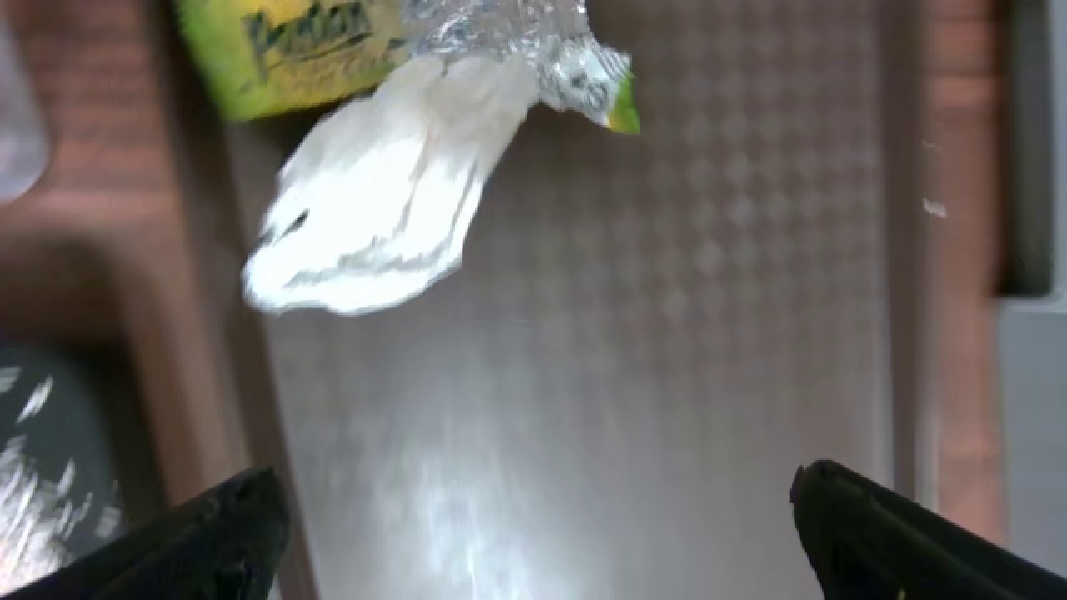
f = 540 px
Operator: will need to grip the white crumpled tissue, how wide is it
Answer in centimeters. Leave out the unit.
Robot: 5.3
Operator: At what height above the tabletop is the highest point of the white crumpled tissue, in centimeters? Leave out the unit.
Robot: 4.8
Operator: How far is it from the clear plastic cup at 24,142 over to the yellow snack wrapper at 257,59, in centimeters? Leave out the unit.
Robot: 7.9
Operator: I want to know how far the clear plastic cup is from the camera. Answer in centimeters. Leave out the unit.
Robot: 17.3
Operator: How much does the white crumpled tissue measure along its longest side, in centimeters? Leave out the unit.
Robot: 8.7
